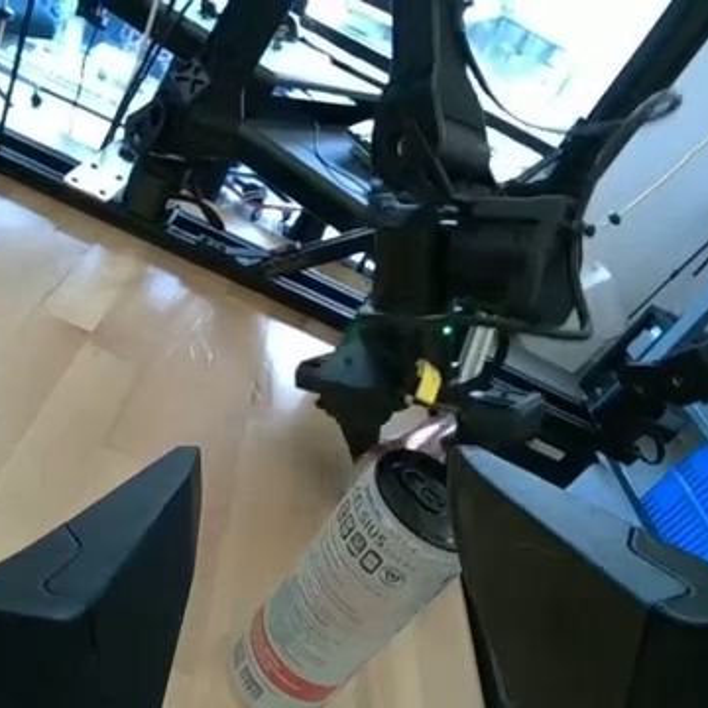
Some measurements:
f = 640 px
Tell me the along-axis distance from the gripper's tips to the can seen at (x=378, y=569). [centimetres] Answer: 11.8 centimetres
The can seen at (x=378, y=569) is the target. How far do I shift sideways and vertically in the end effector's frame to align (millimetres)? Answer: right: 36 millimetres; down: 112 millimetres
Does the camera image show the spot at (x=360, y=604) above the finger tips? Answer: no
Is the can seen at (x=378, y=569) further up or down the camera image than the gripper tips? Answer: down
